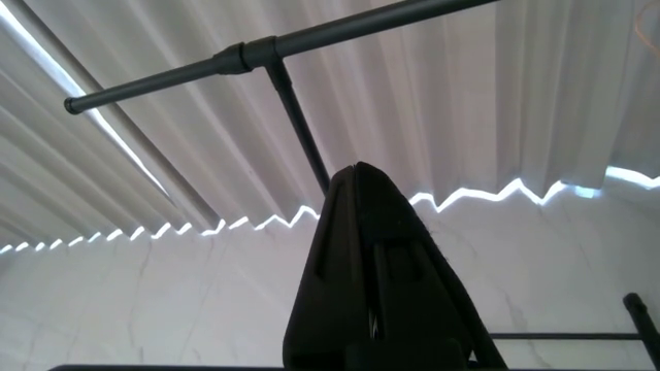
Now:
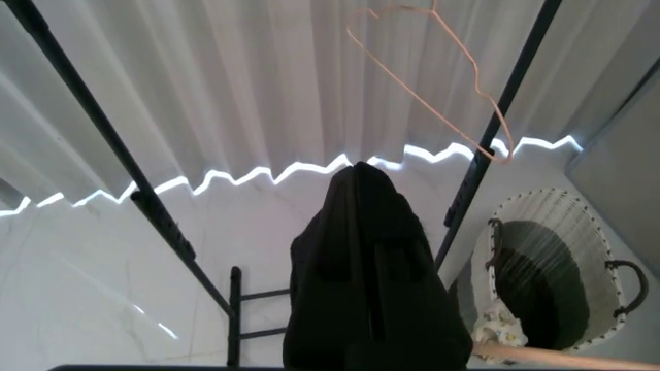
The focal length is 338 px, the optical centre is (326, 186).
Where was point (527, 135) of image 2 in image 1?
out of view
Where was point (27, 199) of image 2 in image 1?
[223, 221]
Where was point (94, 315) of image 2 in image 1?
[272, 331]
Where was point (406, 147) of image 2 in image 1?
[609, 170]
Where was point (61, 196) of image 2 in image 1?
[246, 220]
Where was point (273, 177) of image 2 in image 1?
[436, 204]
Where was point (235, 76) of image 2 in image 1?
[405, 105]
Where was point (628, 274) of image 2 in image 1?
out of view
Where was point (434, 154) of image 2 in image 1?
[653, 177]
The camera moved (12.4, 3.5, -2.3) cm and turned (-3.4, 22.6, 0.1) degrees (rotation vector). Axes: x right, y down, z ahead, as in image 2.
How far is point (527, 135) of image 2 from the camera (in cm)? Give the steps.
In image 1: out of view, so can't triangulate
Depth: about 168.6 cm
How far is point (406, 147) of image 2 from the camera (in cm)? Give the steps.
In image 1: (609, 170)
Lens distortion: small
Corrected for the turn = (609, 170) rotated by (3.4, -22.6, -0.1) degrees = (432, 154)
Parallax in x = 432 - 406 = 26 px
Pixels from centre = 432 - 326 = 106 px
Depth = (focal length * move right - pixels from centre * move ahead) / parallax = (338 * 12.4 - 106 * (-2.3)) / 26 = (4191.2 - (-243.8)) / 26 = 4435 / 26 = 170.6 cm
